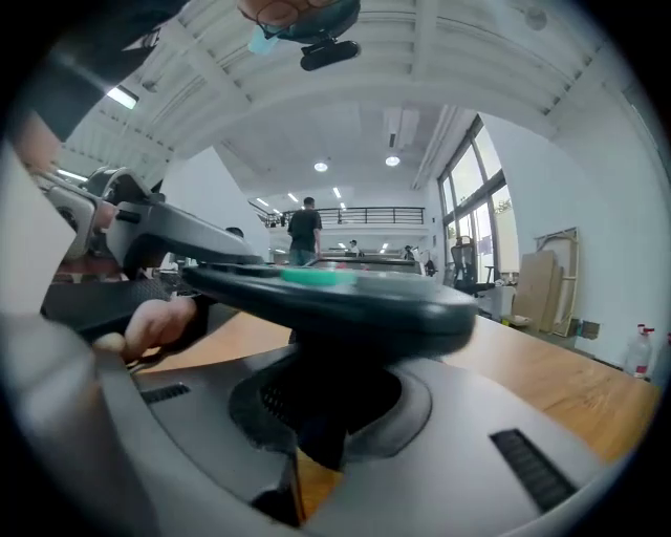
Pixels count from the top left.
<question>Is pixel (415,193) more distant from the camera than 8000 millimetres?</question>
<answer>No</answer>
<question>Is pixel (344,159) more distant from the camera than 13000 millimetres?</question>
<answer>No</answer>
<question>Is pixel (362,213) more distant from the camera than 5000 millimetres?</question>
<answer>Yes</answer>
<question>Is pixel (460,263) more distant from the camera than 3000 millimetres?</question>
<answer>No</answer>
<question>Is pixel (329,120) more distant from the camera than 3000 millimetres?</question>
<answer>Yes</answer>
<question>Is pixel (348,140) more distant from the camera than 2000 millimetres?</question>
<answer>Yes</answer>
